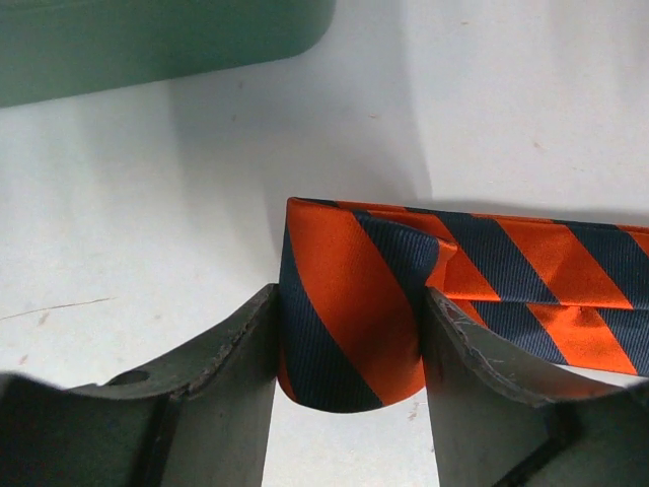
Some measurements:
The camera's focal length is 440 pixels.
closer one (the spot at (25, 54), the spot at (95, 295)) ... the spot at (25, 54)
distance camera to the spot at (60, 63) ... 14.5 cm
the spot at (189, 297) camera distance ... 19.0 cm
